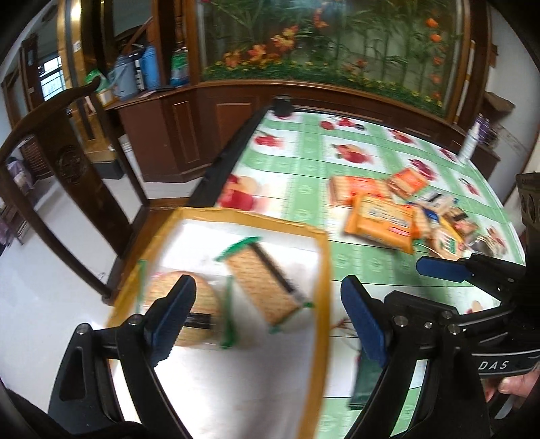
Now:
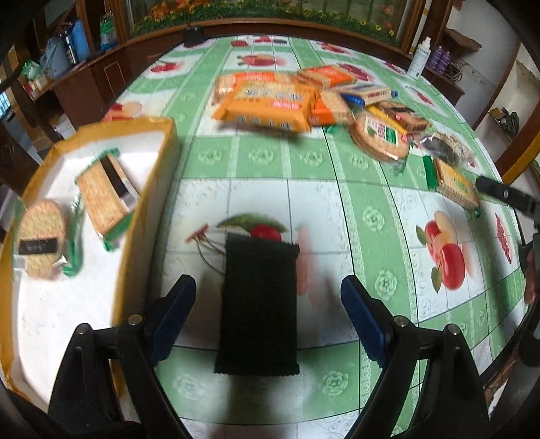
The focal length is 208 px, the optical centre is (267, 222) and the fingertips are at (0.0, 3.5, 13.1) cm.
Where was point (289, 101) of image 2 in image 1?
[401, 227]
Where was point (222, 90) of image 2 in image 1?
[342, 196]
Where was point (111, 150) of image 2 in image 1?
[258, 238]
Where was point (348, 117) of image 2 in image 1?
[429, 234]
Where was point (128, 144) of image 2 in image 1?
[276, 237]
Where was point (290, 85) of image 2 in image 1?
[398, 208]
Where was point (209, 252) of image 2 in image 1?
[347, 336]
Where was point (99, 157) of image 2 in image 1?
[246, 243]
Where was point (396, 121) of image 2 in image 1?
[456, 230]
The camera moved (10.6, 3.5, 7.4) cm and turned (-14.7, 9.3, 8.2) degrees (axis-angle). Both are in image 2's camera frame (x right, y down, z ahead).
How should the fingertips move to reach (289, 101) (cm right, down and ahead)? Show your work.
Same point in image 1: (401, 227)
Lens distortion: too large to triangulate
Depth ≈ 16.6 cm
Right of the camera ≈ 2.0 cm
Down from the camera ≈ -11.1 cm
Offset = (right, down, depth) - fingertips = (2.0, -11.1, 16.6) - (0.0, 3.5, 13.1) = (2.0, -14.6, 3.5) cm
Between the fingers? no
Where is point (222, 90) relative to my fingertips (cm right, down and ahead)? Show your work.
Same point in image 1: (342, 196)
Lens distortion: too large to triangulate
Depth ≈ 21.3 cm
Right of the camera ≈ -5.5 cm
Down from the camera ≈ -16.2 cm
Offset = (right, down, depth) - fingertips = (-5.5, -16.2, 21.3) - (0.0, 3.5, 13.1) = (-5.5, -19.7, 8.2) cm
Between the fingers? no
